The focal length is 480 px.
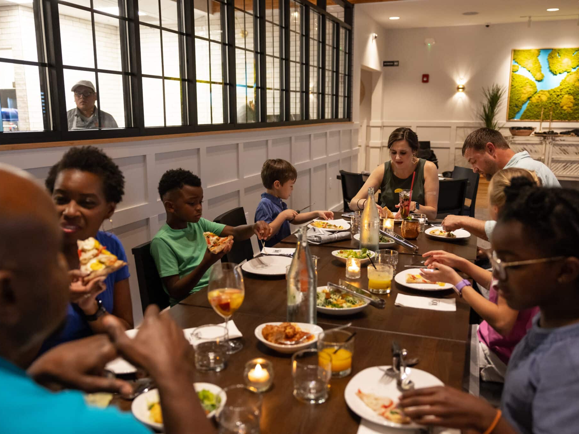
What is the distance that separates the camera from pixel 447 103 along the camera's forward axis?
9.95 m

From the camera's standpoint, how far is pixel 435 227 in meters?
2.99

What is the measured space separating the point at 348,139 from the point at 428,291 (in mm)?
6497

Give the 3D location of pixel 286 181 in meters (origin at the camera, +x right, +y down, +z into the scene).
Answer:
(-0.02, -0.24, 3.22)

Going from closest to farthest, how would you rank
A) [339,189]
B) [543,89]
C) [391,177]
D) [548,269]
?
[548,269], [391,177], [339,189], [543,89]

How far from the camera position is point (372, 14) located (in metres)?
8.39

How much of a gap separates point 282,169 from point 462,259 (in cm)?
159

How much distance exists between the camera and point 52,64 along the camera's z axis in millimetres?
2599

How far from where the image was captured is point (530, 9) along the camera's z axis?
315 inches

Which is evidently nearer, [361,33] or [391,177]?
[391,177]

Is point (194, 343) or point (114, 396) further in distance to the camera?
point (194, 343)

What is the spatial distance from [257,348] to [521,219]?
2.53ft

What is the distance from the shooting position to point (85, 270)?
132cm

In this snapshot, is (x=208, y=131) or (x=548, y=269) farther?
(x=208, y=131)

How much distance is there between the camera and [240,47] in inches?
177

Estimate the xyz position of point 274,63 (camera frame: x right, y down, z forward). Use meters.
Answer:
(-0.17, -1.69, 5.26)

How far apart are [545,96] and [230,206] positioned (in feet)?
25.2

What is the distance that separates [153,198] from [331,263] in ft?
5.22

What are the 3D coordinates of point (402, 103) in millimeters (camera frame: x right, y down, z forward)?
(2443, -2460, 10278)

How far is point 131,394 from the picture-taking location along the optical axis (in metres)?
1.08

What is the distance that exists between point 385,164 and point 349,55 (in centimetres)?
452

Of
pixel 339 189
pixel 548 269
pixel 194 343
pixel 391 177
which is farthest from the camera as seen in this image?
pixel 339 189

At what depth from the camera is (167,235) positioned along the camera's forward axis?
2174mm
